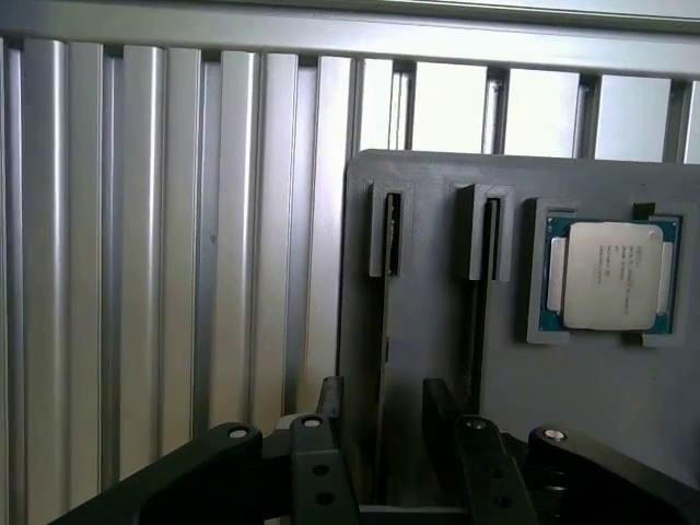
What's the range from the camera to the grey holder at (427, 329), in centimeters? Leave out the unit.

18.0

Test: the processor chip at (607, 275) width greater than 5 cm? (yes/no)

No.

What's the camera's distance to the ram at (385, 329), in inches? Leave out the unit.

6.7

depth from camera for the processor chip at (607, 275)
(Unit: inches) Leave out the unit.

6.5

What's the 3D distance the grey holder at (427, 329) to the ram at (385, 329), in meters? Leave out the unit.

0.020

